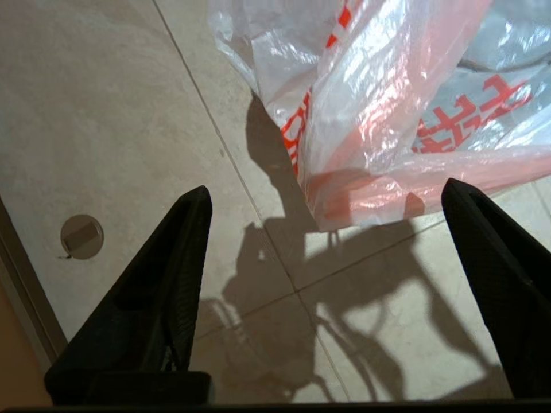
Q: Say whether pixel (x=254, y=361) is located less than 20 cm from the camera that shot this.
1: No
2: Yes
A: 1
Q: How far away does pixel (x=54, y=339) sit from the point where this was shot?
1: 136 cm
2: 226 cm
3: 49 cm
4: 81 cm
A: 3
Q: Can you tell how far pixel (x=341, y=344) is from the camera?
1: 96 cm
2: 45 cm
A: 2
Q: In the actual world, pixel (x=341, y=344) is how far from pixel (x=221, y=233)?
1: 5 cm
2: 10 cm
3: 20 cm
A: 3
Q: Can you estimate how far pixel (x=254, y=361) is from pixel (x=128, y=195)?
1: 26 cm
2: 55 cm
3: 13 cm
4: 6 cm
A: 1
